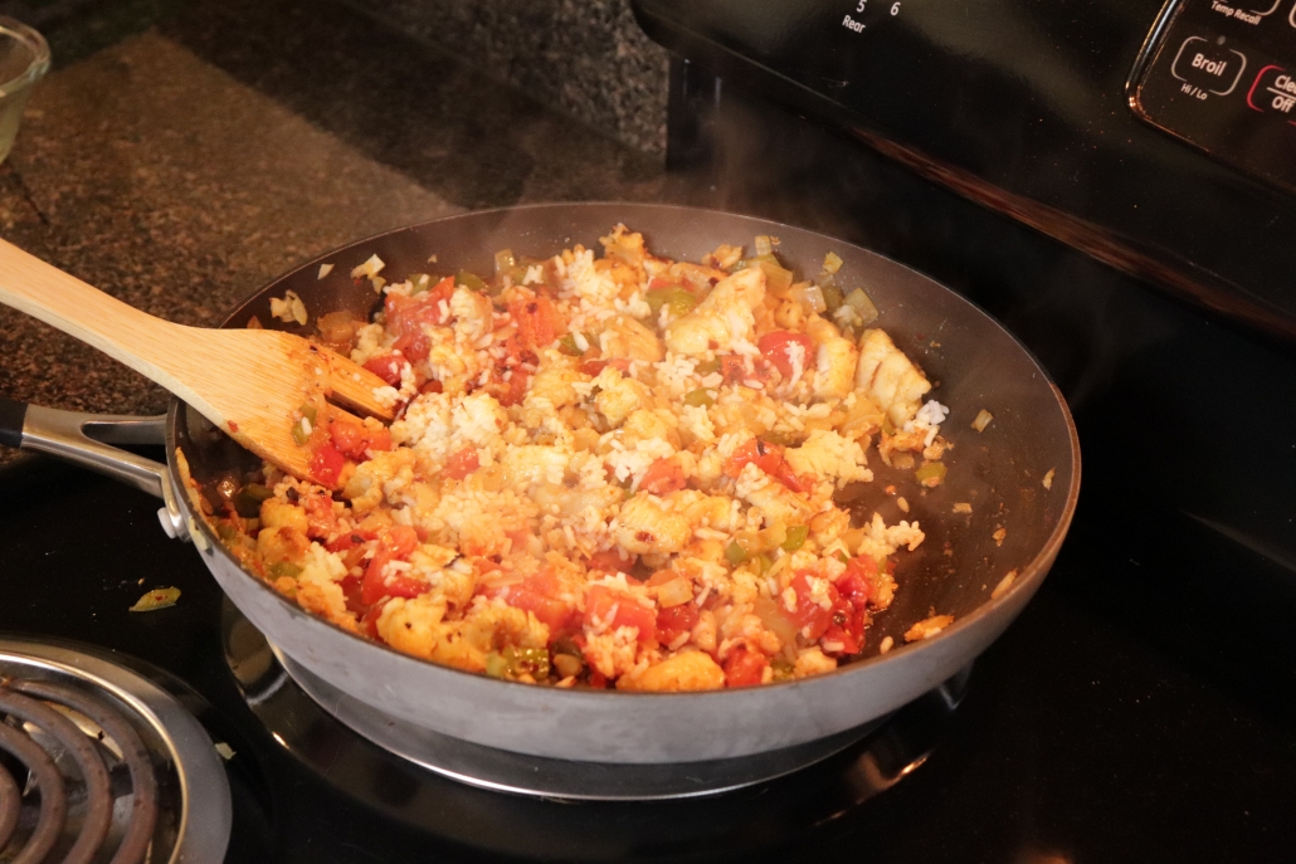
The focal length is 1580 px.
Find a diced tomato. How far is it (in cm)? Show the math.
Position in the image: (766, 464)
Edges: (734, 450), (813, 482)
Apparent span = sqrt((813 - 734)^2 + (482 - 450)^2) = 85 px
Actual span: about 2.7 cm
Depth = focal length * actual span / apparent span = 1580 * 2.7 / 85 = 50.2 cm
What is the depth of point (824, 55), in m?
0.470
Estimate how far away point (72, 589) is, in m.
0.470
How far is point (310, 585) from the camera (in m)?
0.442
